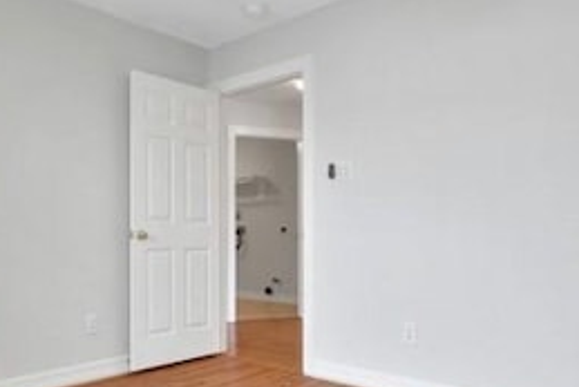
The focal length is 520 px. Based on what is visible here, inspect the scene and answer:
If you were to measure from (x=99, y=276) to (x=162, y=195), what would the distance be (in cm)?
72

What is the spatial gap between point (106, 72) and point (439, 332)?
2.65 m

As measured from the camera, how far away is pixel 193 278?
3.79 m

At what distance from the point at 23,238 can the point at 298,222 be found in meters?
4.59

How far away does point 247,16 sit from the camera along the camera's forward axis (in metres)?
3.69

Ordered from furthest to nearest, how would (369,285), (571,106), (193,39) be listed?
(193,39) > (369,285) > (571,106)

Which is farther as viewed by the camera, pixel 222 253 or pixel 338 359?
pixel 222 253

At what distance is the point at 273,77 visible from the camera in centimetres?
383

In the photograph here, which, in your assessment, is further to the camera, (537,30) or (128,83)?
(128,83)

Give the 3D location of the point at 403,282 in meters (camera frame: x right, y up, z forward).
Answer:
(0.63, -0.54, 3.11)

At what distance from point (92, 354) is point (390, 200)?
212cm

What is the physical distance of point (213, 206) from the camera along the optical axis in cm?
400

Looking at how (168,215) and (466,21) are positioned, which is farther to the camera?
(168,215)

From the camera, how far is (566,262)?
2633 millimetres

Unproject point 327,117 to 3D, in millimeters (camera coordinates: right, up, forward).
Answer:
(206, 466, 3486)

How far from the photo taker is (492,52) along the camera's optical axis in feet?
9.63

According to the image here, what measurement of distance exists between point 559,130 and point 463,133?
1.46ft

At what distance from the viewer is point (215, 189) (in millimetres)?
4048

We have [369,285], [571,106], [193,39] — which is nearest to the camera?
[571,106]

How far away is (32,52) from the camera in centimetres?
303

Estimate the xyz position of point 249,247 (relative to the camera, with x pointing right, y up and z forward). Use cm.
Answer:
(-65, -83, 752)

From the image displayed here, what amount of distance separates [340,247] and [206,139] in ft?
4.51

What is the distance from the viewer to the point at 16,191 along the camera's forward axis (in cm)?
288
